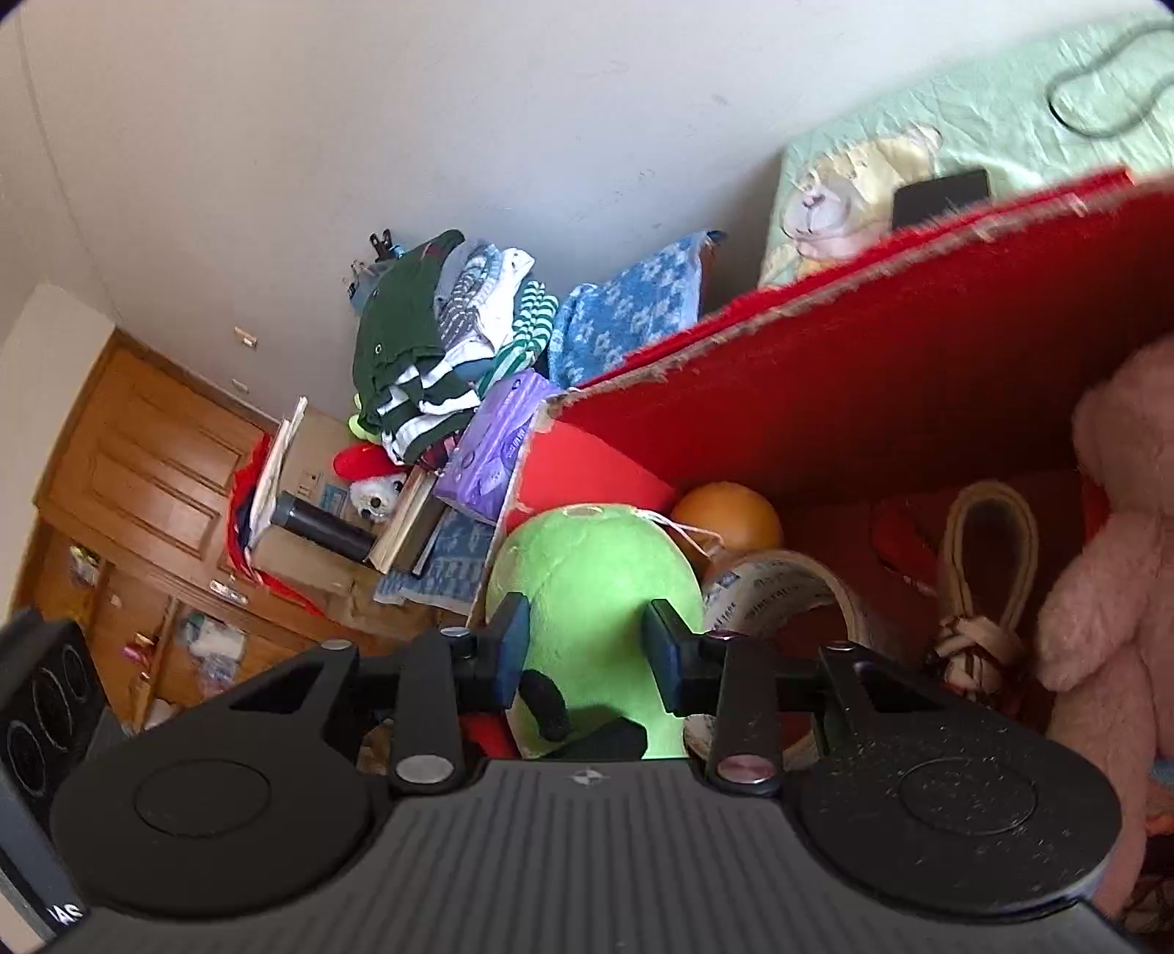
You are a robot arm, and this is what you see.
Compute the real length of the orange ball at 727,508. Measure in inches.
1.9 inches.
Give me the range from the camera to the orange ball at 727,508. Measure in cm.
23.1 centimetres.
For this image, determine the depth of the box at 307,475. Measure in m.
1.014 metres.
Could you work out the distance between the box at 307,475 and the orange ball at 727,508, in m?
1.009 metres.
